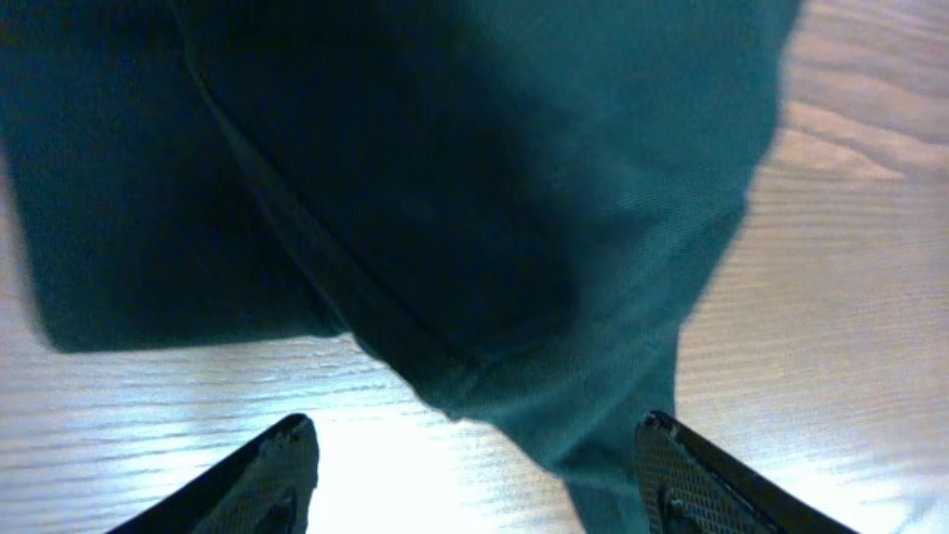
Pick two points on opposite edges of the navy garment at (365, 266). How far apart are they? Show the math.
Physical size ~ 23.8 cm
Edges: (30, 266), (713, 266)
Size in the image = 713 - 30 = 683 px
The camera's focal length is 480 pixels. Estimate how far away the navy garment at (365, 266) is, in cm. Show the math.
Distance = focal length * physical size / size in the image = 480 * 23.8 / 683 = 16.7 cm
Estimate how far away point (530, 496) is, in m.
0.180
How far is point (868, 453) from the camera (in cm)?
25.1
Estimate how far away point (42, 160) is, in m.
0.129
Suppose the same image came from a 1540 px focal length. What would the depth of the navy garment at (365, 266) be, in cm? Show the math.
Distance = focal length * physical size / size in the image = 1540 * 23.8 / 683 = 53.7 cm
